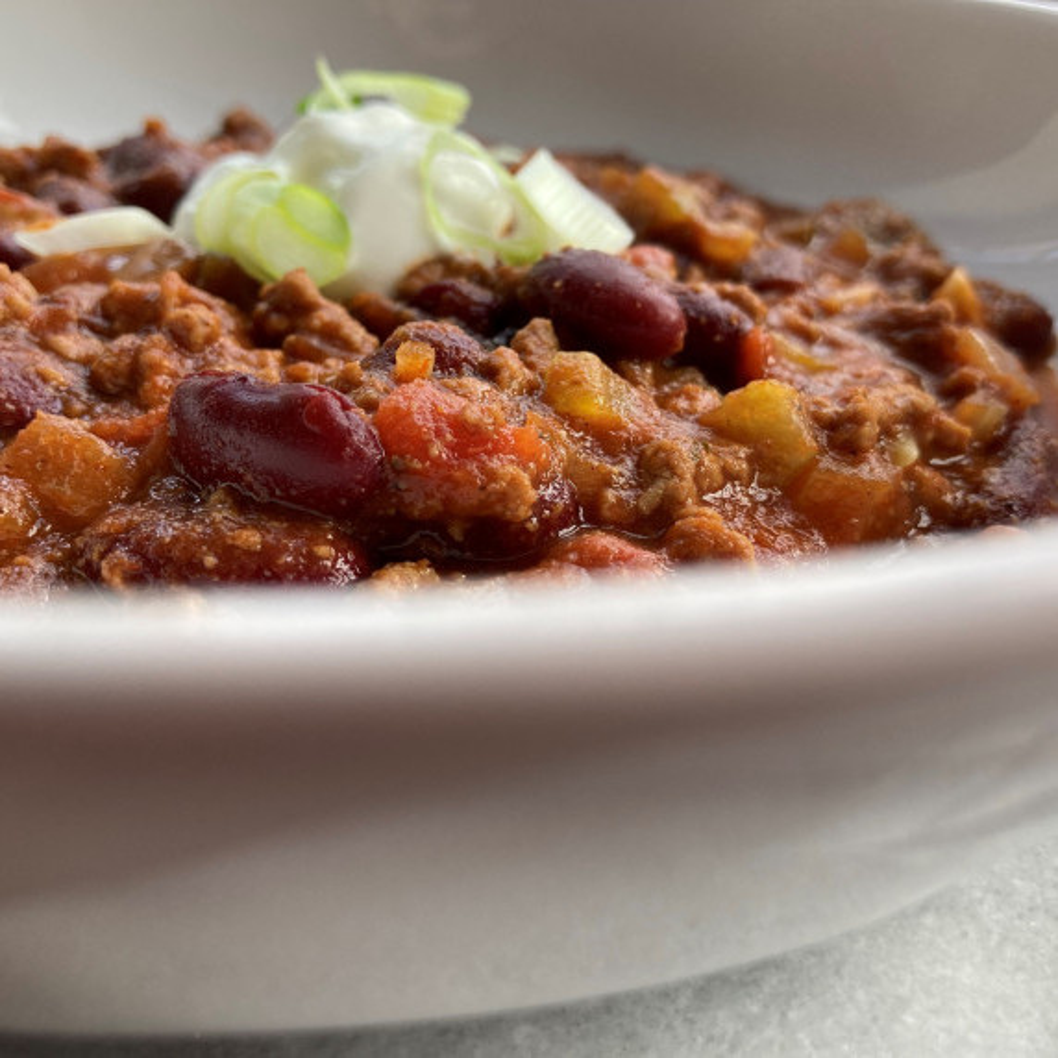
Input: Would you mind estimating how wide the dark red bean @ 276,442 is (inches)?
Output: 0.3 in
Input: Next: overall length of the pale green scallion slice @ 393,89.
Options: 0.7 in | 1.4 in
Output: 0.7 in
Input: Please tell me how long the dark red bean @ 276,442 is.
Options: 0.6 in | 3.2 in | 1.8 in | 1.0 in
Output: 0.6 in
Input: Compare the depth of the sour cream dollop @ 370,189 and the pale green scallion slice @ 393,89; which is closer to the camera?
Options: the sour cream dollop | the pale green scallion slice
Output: the sour cream dollop
